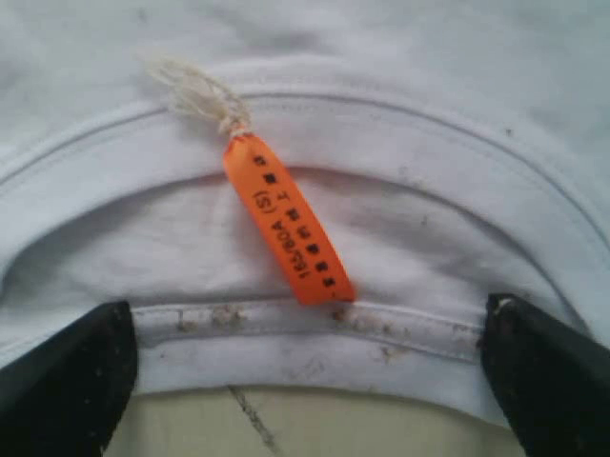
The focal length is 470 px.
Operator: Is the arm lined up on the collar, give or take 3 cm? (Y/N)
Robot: N
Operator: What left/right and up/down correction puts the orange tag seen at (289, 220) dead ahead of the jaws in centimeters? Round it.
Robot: left 0, up 3
